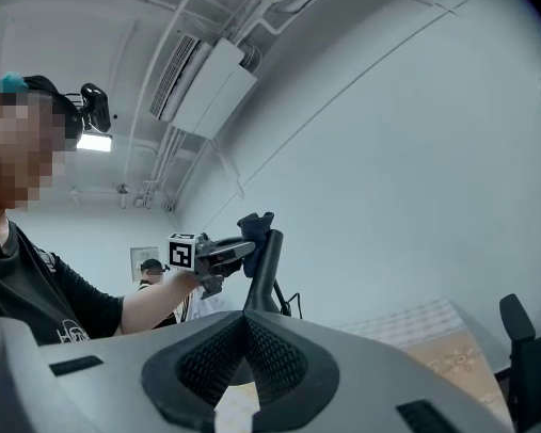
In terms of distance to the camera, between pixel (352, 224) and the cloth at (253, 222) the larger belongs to pixel (352, 224).
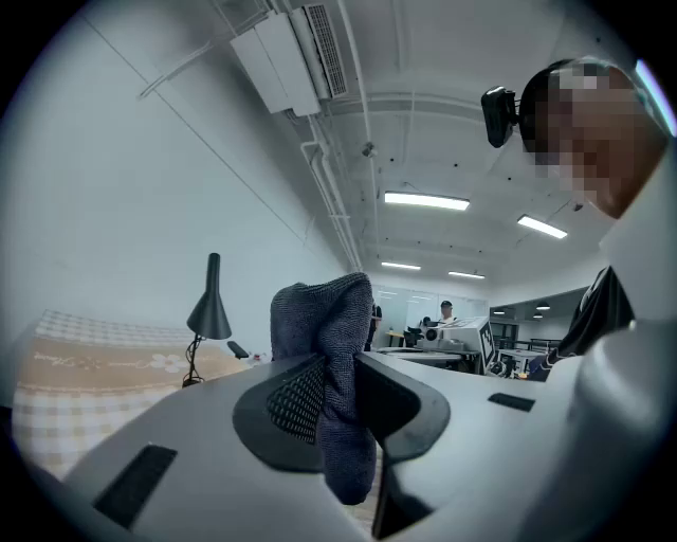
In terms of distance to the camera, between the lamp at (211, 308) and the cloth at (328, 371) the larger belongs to the lamp.
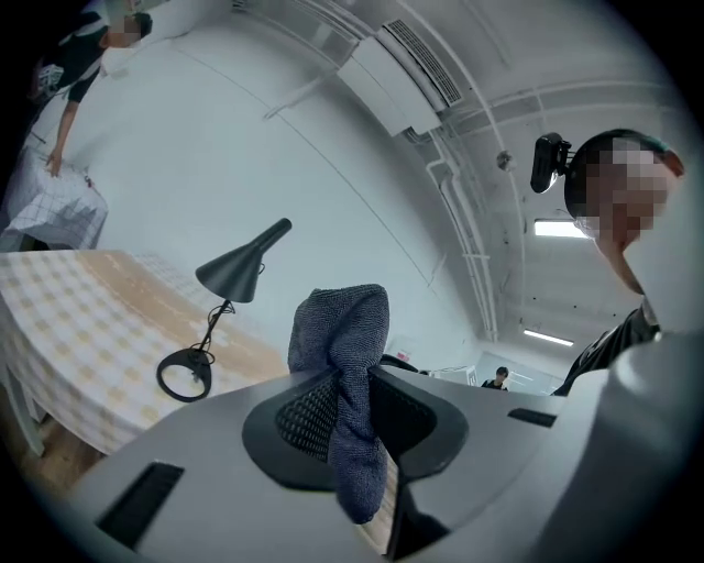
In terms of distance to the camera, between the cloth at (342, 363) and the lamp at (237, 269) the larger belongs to the lamp.
